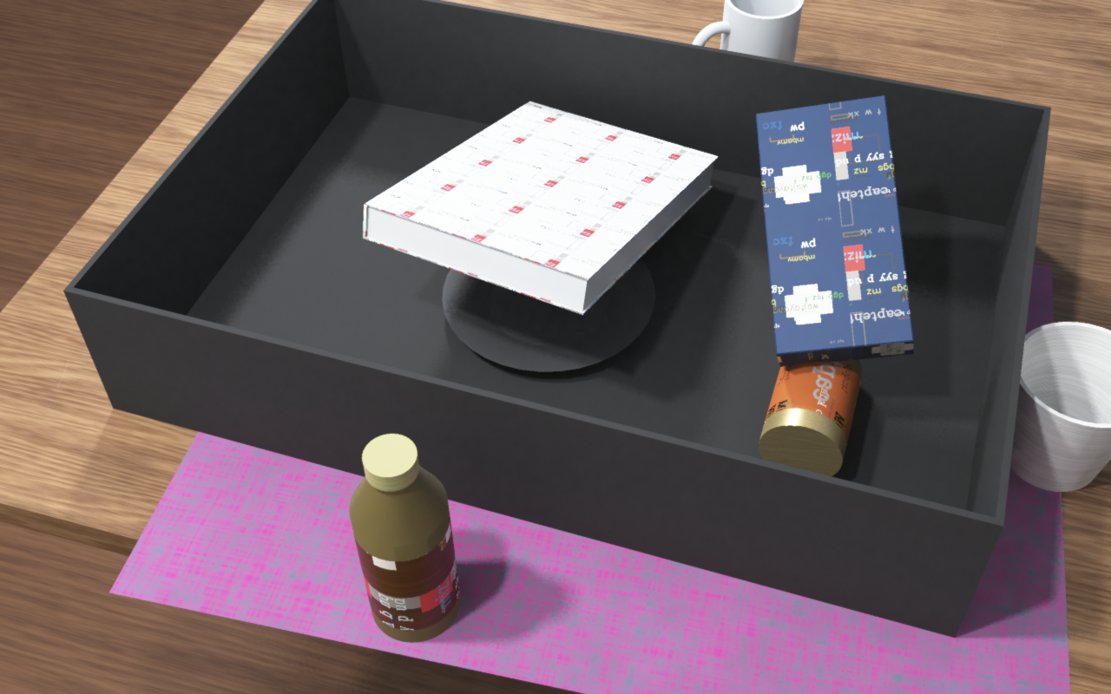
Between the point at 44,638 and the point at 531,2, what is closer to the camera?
the point at 531,2

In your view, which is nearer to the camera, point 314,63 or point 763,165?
point 763,165

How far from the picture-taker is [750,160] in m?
1.062

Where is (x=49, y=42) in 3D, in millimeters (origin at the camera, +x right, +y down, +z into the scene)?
(-1055, -636, 2609)

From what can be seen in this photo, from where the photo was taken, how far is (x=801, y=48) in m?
1.209

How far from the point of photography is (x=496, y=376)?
0.921 meters

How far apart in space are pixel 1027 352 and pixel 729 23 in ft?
1.309

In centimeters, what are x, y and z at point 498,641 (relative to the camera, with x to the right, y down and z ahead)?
(-3.5, 18.3, 77.5)

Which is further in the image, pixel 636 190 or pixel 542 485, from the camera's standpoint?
pixel 636 190

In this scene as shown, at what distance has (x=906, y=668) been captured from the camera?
759 millimetres

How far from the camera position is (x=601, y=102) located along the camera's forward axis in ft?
3.510

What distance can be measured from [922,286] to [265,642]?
1.039 meters

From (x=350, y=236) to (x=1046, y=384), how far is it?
0.546 m

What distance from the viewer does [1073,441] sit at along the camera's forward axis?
0.794m

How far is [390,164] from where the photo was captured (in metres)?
1.091

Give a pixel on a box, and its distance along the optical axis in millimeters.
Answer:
(833, 233), 841 millimeters

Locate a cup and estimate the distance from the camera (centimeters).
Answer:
[1072, 390], 86.5 centimeters

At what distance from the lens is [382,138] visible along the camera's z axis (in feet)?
3.662

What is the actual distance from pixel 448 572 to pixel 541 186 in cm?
30.5
